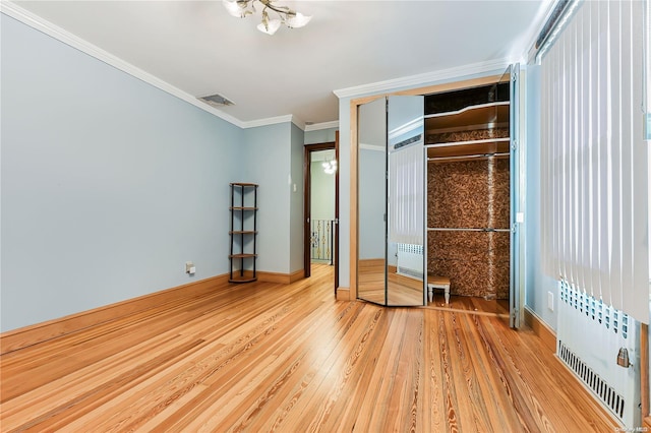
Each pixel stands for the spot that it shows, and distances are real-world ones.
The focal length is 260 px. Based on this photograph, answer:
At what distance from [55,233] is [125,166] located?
33.5 inches

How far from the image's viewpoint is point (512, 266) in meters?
2.34

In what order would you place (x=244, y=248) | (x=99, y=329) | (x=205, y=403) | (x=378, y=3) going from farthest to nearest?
(x=244, y=248)
(x=99, y=329)
(x=378, y=3)
(x=205, y=403)

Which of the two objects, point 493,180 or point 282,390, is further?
point 493,180

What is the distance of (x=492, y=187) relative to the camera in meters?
3.16

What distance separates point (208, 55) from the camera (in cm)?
255

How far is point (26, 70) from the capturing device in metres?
2.02

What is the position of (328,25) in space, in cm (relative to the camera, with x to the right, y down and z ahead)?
(2, -156, 212)

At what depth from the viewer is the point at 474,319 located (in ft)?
8.26

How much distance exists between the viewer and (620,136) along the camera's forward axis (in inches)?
43.6

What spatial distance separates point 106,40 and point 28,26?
18.6 inches

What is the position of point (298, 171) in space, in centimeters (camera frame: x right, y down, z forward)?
(-45, -76, 437)

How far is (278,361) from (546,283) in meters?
2.12

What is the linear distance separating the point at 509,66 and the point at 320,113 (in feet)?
7.81

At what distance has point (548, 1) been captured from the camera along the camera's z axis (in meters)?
1.85

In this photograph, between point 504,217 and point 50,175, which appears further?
point 504,217

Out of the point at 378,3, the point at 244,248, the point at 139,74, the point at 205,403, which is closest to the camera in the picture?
the point at 205,403

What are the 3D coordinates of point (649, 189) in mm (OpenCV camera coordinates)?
(1257, -105, 1008)

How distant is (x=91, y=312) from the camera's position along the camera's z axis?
236 centimetres

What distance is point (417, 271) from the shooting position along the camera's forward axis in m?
2.88

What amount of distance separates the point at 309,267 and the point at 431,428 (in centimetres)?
347

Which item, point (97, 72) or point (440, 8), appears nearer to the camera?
point (440, 8)

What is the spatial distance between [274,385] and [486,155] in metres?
3.08
